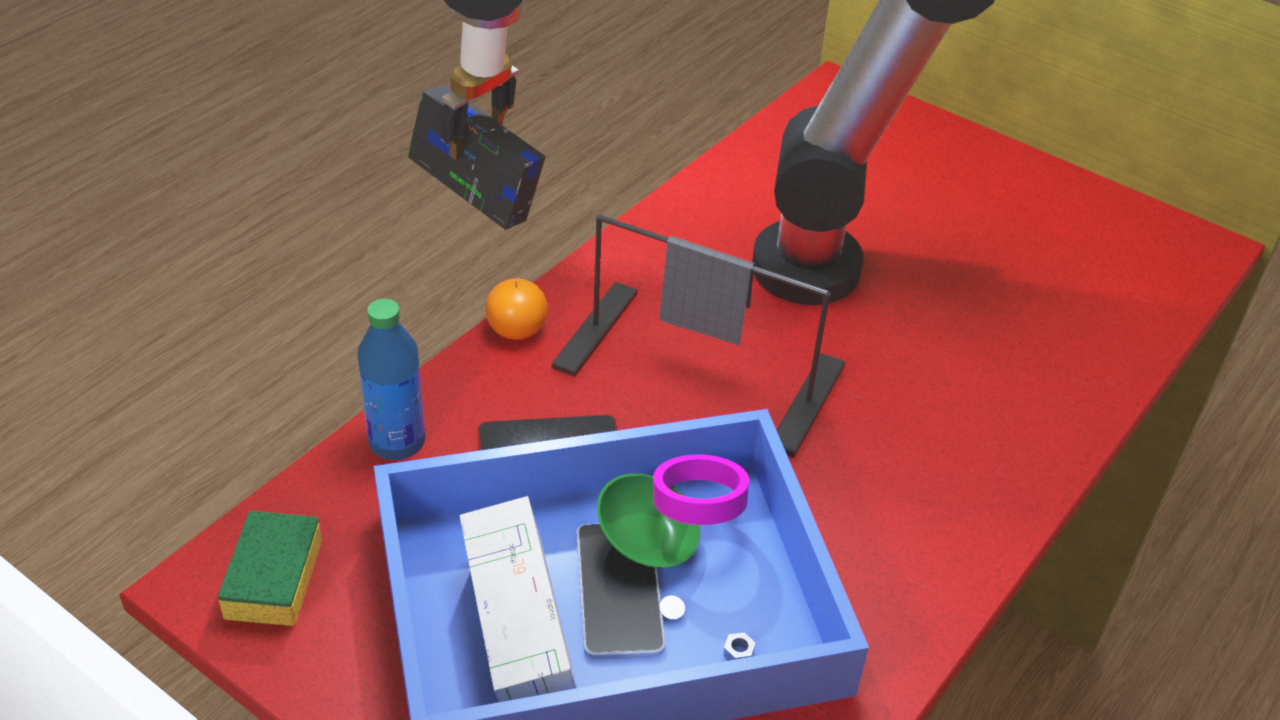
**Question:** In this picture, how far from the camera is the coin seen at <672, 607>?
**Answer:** 1.36 m

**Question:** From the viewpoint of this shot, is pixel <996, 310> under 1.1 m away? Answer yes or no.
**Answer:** No

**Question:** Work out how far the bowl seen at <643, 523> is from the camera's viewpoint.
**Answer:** 1.42 m

